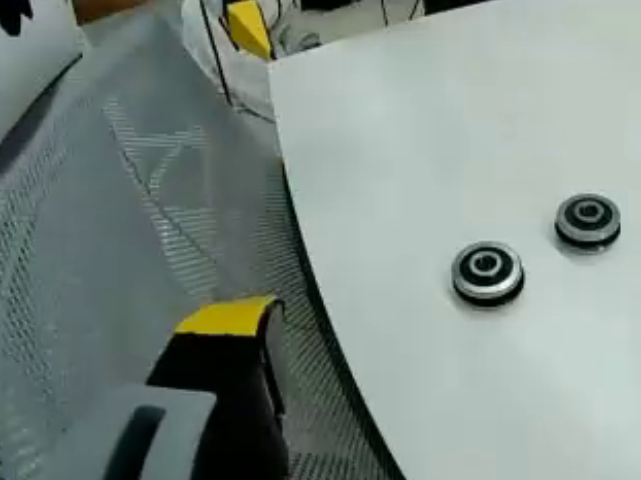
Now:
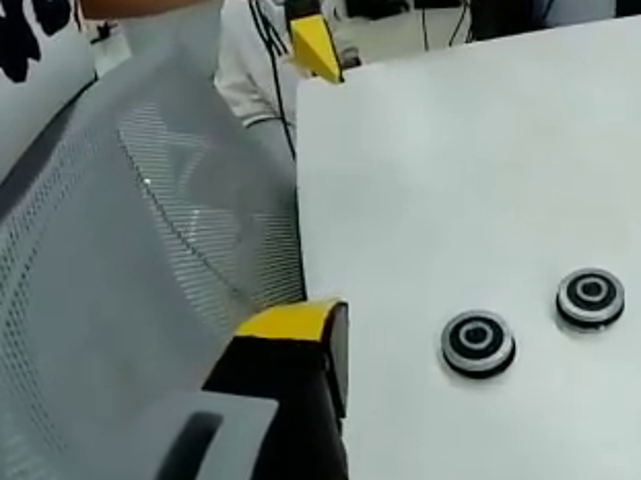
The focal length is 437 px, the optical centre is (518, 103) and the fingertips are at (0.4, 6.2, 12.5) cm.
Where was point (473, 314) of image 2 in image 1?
[480, 245]
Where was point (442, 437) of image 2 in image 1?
[463, 368]
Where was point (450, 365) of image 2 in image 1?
[462, 296]
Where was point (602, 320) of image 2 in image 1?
[601, 240]
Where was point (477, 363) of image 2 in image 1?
[488, 290]
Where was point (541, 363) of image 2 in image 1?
[547, 286]
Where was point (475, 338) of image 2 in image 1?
[484, 267]
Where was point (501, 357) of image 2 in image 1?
[512, 283]
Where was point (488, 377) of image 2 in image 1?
[499, 304]
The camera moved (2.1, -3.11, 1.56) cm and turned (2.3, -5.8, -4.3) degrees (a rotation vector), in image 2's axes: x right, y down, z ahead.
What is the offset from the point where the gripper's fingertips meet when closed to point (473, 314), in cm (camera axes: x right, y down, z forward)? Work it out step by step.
Same point in image 1: (480, 245)
Lens distortion: too large to triangulate
Depth by eye ≈ 24.0 cm
Right of the camera ≈ -2.8 cm
Down from the camera ≈ 12.7 cm
From the fingertips = (right, down, depth) - fingertips = (-2.8, 12.7, 24.0) - (0.4, 6.2, 12.5) = (-3.2, 6.5, 11.5) cm
Would closing now pinch that exact spot? no
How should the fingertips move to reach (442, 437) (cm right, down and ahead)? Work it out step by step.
Same point in image 1: (463, 368)
Lens distortion: too large to triangulate
Depth by eye ≈ 18.0 cm
Right of the camera ≈ -4.1 cm
Down from the camera ≈ 17.8 cm
From the fingertips = (right, down, depth) - fingertips = (-4.1, 17.8, 18.0) - (0.4, 6.2, 12.5) = (-4.5, 11.6, 5.5) cm
Would closing now pinch that exact spot? no
